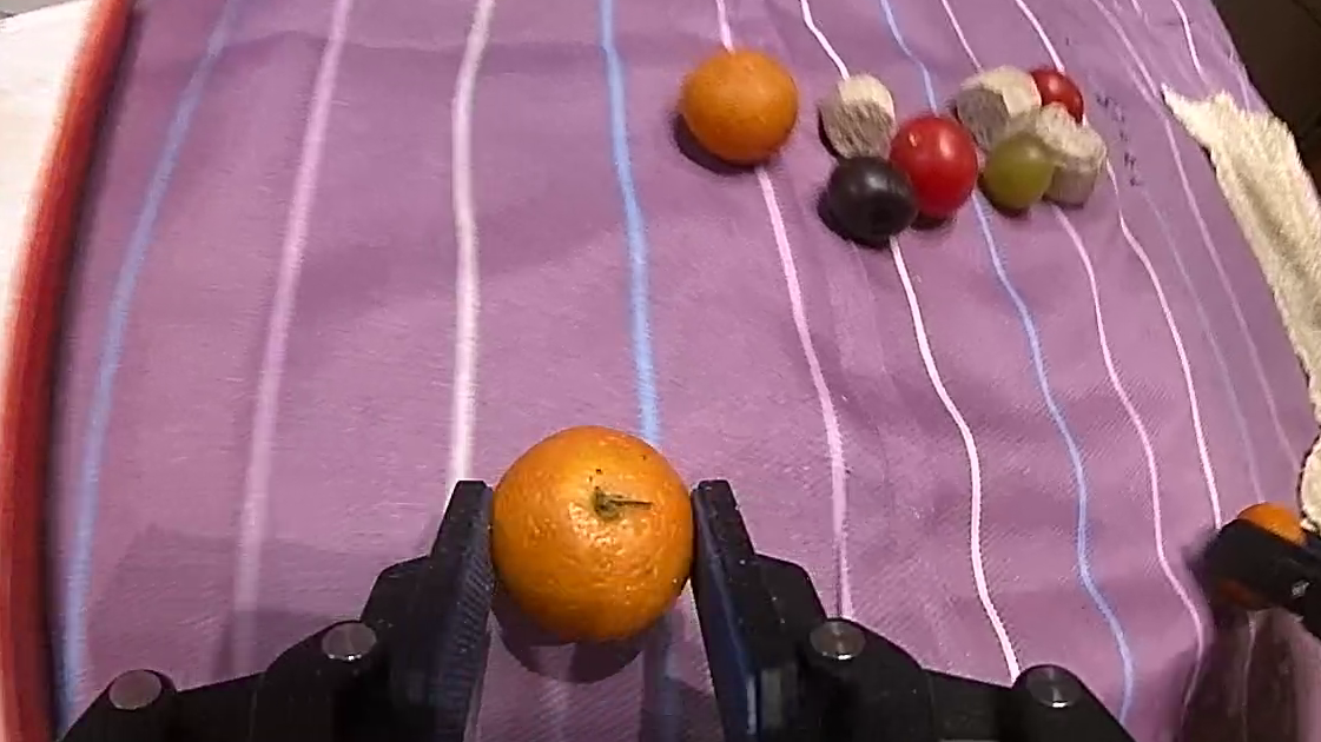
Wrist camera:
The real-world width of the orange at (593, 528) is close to 31 mm.
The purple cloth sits 179 mm from the camera.
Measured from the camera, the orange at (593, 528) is 103 mm away.
